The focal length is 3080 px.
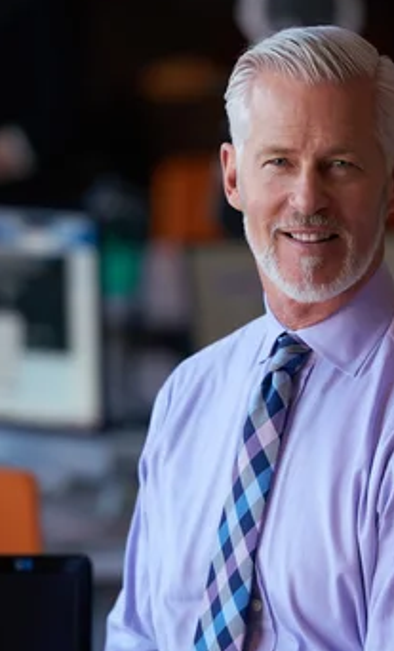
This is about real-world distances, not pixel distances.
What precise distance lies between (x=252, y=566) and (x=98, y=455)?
360cm

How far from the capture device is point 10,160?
302 inches

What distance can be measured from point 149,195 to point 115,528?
23.7ft

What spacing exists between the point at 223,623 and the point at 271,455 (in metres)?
0.17

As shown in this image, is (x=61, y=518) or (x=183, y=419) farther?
(x=61, y=518)

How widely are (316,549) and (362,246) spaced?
292 mm

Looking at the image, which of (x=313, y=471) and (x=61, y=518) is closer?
(x=313, y=471)

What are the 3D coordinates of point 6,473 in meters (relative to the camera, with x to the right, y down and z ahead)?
(-0.26, 0.20, 4.27)

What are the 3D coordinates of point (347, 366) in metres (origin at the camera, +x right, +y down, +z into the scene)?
(0.14, 0.04, 2.92)

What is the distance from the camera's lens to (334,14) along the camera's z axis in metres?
7.53

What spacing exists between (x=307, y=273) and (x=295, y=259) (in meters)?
0.02

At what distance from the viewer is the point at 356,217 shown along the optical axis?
113 inches

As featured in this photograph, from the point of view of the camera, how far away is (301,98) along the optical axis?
2819 mm

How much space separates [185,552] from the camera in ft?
9.91

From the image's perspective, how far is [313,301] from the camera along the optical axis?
116 inches

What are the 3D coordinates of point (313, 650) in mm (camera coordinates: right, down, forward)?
(106, 297, 2817)

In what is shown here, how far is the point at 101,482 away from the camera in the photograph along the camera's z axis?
6.24m

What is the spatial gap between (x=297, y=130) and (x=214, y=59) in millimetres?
11364

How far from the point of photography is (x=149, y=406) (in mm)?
6647

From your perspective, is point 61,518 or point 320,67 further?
point 61,518

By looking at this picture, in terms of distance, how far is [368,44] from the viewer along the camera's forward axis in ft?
9.40
